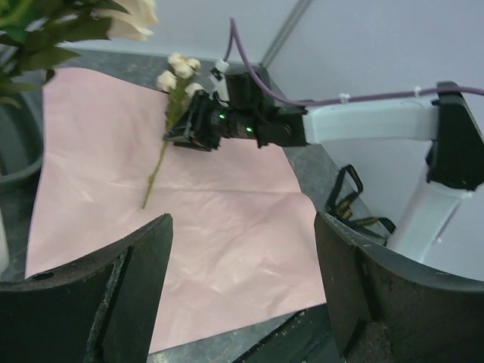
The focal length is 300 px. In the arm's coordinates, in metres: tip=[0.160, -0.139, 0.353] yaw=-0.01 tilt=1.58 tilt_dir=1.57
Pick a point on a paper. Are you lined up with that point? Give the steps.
Paper: at (244, 268)
Spot straight below the gripper: (119, 347)
Offset right in the picture ≈ 0.184 m
Offset up in the picture ≈ 0.147 m
Picture right, in the arm's axes = (cos(yaw), sin(yaw)) = (cos(-0.01), sin(-0.01)) = (1.000, -0.010)
Picture up, in the arm's axes = (-sin(yaw), cos(yaw)) = (0.010, 1.000)
Move = offset right × picture right + offset up × picture up = 0.184 × (1.000, -0.010) + 0.147 × (0.010, 1.000) = (0.185, 0.145) m
Goal = tip + move = (0.160, -0.139) + (0.185, 0.145) = (0.345, 0.006) m
Distance to move = √(0.185² + 0.145²) = 0.235 m
Lined up (within 0.02 m)? 0.235 ≥ 0.02, so no
